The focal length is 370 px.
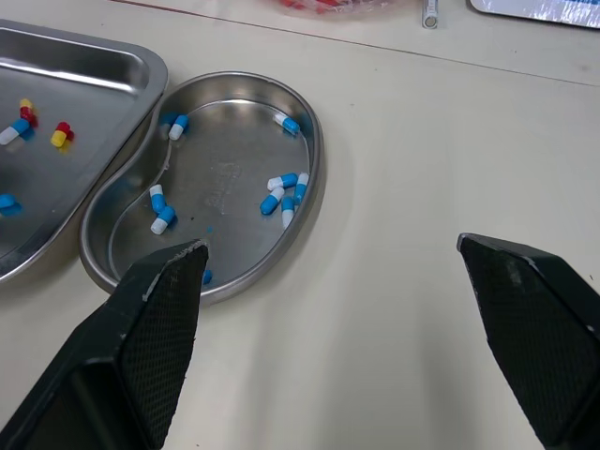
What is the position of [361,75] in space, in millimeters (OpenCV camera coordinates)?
(50, -123, 299)

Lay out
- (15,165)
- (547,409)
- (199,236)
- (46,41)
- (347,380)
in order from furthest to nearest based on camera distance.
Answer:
(46,41)
(15,165)
(199,236)
(347,380)
(547,409)

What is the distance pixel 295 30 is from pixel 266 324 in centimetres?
27.4

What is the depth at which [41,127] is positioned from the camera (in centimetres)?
25.9

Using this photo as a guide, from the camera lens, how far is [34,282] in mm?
188

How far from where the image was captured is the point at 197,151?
0.809 ft

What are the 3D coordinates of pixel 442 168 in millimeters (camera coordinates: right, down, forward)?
(96, -39, 246)

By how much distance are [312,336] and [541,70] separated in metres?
0.306

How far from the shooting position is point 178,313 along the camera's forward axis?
0.258 feet

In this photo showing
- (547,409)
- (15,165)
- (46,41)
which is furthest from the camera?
(46,41)

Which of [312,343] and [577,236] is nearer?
[312,343]

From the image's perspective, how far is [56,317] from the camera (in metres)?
0.179

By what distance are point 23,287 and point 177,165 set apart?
4.23 inches

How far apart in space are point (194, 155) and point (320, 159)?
8.6 cm

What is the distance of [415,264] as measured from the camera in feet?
0.672

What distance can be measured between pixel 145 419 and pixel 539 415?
2.91 inches

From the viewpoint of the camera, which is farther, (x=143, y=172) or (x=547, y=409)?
(x=143, y=172)

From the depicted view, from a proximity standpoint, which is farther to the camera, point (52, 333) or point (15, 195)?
point (15, 195)

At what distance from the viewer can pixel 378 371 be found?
174mm

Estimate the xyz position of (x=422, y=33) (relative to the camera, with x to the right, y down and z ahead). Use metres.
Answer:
(0.114, -0.180, 0.339)

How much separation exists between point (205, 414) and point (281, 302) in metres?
0.062

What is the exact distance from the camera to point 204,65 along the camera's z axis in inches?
11.78

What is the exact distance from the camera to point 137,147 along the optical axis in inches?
9.25
